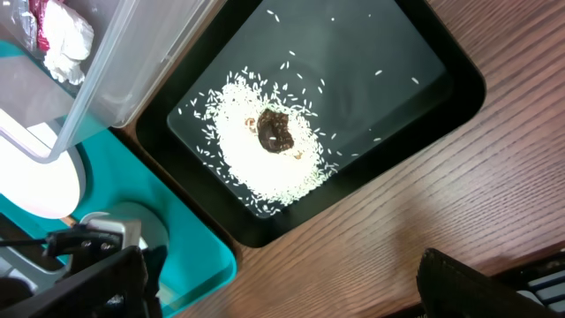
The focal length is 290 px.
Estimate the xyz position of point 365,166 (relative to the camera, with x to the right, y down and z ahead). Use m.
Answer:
(0.081, 0.008, 0.272)

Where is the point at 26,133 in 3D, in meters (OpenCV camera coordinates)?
(-0.228, -0.022, 0.255)

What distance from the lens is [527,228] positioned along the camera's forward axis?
271 mm

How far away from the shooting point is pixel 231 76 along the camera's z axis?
28.0 centimetres

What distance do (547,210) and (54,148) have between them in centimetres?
44.0

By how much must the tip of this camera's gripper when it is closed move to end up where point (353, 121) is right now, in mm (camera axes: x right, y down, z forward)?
(69, -69, 173)

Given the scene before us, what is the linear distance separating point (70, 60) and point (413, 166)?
356mm

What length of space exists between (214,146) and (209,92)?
6.0 cm

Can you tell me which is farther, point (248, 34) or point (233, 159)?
point (233, 159)

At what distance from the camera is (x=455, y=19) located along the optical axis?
0.707ft

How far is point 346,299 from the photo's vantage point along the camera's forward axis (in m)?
0.370

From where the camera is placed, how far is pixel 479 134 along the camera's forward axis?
24.7 centimetres

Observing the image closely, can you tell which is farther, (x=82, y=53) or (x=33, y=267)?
(x=33, y=267)

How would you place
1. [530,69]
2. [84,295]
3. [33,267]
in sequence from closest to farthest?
[84,295] → [530,69] → [33,267]

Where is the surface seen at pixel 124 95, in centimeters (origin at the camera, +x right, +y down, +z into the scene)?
(-15.2, -6.1, 27.9)

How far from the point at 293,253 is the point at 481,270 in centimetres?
20.6

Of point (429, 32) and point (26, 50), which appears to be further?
point (26, 50)

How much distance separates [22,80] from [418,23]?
370mm

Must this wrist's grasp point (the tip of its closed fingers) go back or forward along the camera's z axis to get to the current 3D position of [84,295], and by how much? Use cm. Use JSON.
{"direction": "back", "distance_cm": 2.7}

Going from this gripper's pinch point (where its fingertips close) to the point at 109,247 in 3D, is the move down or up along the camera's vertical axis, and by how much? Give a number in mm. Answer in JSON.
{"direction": "down", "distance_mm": 46}

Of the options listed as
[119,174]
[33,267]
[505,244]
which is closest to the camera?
[505,244]

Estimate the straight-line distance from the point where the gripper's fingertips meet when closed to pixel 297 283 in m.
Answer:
0.316

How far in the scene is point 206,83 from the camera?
29.0 cm

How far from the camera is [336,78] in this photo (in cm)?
25.5

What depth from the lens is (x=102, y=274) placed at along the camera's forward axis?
7.4 centimetres

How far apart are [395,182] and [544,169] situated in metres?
0.122

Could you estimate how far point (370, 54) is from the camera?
0.240 m
